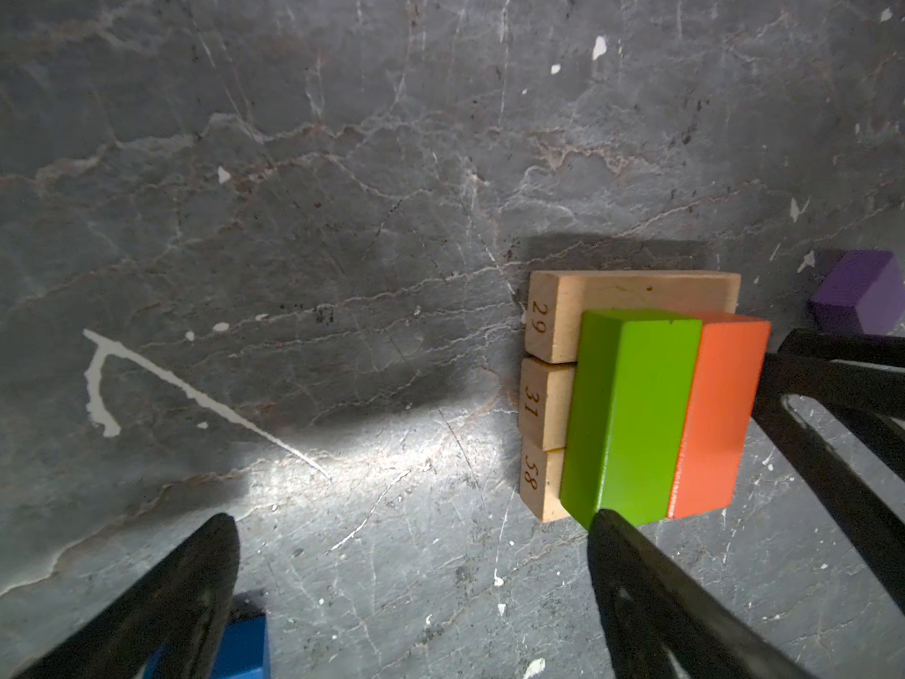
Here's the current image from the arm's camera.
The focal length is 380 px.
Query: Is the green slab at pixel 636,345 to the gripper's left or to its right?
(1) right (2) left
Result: 1
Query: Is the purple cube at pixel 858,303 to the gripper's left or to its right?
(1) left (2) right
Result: 2
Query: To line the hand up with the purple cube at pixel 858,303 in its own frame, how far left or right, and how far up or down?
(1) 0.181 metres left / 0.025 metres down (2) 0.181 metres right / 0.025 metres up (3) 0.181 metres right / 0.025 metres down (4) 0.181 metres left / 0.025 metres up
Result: 2
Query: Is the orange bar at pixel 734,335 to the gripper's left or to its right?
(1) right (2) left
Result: 1
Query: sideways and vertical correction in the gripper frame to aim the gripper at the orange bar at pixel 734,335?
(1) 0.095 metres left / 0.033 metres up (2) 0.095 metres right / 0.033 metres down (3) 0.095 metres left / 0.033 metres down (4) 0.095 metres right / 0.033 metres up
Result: 4
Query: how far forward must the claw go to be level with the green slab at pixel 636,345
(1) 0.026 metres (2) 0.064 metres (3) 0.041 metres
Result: 1
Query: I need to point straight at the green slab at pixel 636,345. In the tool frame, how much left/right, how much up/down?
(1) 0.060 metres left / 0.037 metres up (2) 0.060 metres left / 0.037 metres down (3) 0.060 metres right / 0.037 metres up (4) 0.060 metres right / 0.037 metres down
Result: 3
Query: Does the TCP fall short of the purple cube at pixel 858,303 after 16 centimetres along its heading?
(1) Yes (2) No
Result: 2
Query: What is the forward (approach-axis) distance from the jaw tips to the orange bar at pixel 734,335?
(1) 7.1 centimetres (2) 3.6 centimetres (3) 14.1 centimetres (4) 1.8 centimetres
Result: 2
